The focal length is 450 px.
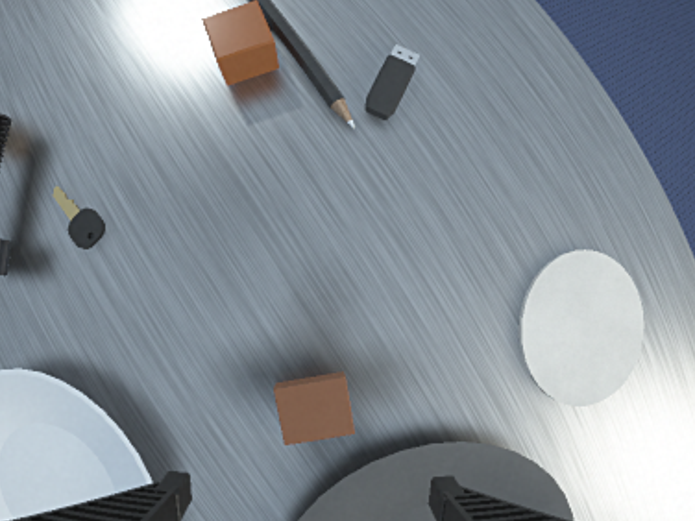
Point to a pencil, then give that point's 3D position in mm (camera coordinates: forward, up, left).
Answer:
(296, 47), at (220, 113, 24)

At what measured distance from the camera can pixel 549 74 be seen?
0.239 m

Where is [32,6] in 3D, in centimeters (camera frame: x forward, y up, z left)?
(22.3, 18.5, 20.6)

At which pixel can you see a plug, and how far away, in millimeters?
[390,82], 221 millimeters

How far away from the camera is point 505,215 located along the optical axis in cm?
22.8

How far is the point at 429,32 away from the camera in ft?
0.772

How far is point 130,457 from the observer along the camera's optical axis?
18.4 cm

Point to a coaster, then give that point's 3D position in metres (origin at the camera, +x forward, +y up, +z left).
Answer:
(581, 327), at (0.222, -0.033, -0.128)

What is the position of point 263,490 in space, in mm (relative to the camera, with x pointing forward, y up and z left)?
(207, -117, 42)

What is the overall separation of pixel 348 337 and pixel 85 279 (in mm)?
141

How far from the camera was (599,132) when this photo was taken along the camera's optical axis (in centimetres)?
23.8

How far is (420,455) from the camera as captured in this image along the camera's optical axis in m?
0.200

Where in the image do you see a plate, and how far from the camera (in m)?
(30,449), 0.195 m

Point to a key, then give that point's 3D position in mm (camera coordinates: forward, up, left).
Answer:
[80, 222], at (210, 24, 140)

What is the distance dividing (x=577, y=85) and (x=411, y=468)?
23.8cm

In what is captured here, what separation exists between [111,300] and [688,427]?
1.186ft

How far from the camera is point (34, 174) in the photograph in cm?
21.4

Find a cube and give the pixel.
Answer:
(241, 43)

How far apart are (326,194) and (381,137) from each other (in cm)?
4.2

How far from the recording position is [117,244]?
0.213 meters
